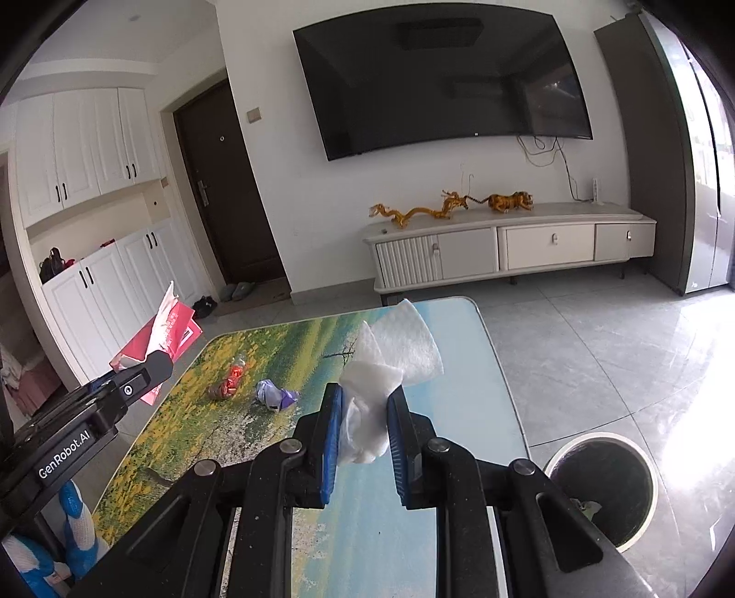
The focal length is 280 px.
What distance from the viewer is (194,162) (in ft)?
6.462

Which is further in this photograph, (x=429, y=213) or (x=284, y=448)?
(x=429, y=213)

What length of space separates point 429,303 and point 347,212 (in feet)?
3.818

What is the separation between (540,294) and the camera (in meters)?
1.265

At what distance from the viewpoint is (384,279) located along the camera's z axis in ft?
4.493

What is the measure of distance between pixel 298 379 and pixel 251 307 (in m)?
1.815

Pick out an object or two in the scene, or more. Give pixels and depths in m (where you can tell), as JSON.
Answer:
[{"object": "round dark bin", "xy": [602, 488]}, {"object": "small purple-white wad", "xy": [274, 396], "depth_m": 0.351}, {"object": "table", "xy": [460, 341], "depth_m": 0.394}]

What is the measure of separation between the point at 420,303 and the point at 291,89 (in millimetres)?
1492

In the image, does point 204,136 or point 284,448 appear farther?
point 204,136

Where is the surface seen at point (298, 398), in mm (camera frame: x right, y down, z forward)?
(-88, 107, 373)

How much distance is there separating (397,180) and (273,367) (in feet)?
4.138

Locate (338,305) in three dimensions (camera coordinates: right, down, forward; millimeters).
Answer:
(-143, -90, 1675)

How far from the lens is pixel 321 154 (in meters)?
1.338

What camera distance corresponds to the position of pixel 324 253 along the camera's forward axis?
5.423ft

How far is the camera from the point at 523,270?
4.132 feet

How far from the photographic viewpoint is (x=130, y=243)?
1.558 metres

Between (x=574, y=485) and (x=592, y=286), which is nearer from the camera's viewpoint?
(x=574, y=485)

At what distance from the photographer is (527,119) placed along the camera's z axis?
1.030 meters
